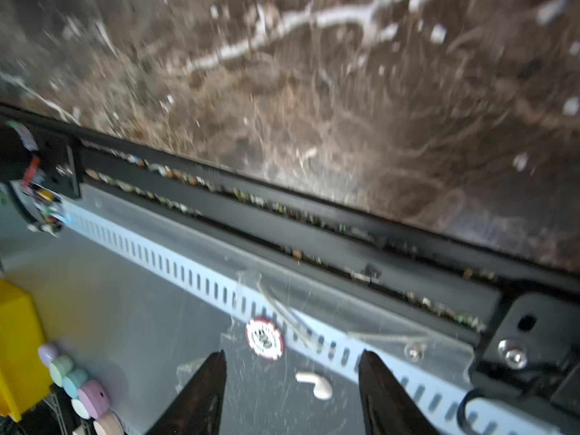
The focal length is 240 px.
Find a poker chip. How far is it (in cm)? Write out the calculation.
Location: (265, 337)
Edges: (251, 319), (278, 358)
Apparent span = sqrt((278 - 251)^2 + (358 - 319)^2) = 47 px
Actual span: about 4.1 cm
Depth = focal length * actual span / apparent span = 240 * 4.1 / 47 = 20.9 cm
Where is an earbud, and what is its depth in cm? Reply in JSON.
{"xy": [303, 376], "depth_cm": 21.8}
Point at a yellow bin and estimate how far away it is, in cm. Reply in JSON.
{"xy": [1, 336], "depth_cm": 43.8}
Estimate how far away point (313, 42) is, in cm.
14.7
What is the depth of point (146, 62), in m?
0.20
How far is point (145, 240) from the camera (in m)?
0.27
